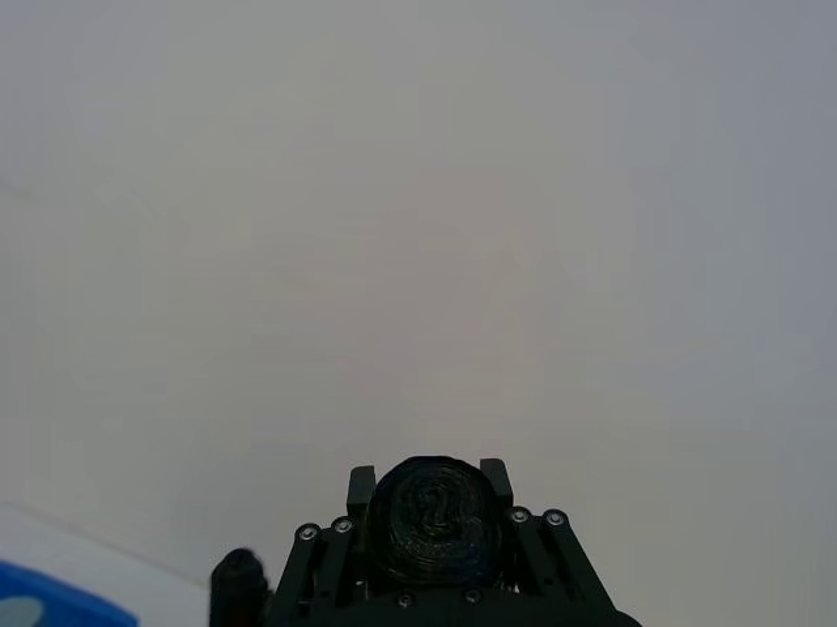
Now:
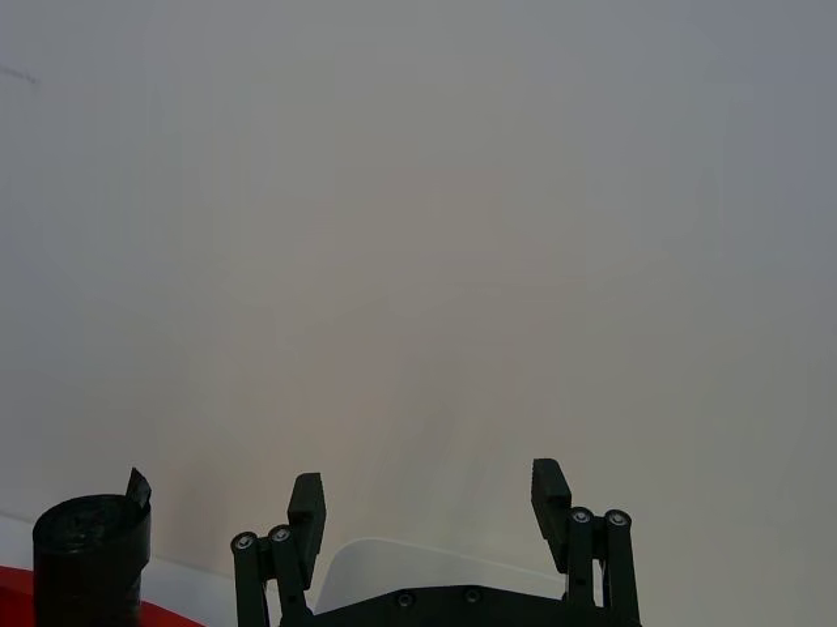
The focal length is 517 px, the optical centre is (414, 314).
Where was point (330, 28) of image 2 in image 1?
[514, 240]
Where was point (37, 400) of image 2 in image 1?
[278, 508]
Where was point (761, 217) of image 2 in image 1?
out of view
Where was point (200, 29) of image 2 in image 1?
[422, 245]
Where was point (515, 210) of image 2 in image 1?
[665, 364]
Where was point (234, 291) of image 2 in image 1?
[437, 427]
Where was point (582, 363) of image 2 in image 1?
[738, 491]
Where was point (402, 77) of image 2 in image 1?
[568, 271]
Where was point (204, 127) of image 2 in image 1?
[421, 308]
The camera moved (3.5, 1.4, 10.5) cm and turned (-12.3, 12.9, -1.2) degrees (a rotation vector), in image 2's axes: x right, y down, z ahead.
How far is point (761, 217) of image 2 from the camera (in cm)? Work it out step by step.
Same point in image 1: out of view, so can't triangulate
Depth by eye ~ 26.9 cm
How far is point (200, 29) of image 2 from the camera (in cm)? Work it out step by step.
Same point in image 1: (422, 245)
Lens distortion: small
Without the rotation = (422, 245) rotated by (12.3, -12.9, 1.2) degrees = (303, 122)
Disparity in x = 303 - 200 = 103 px
Pixels from centre = 303 - 414 = -111 px
Depth = (focal length * move right - pixels from centre * move ahead) / disparity = (517 * 3.5 - (-111) * 10.5) / 103 = (1809.5 - (-1165.5)) / 103 = 2975 / 103 = 28.9 cm
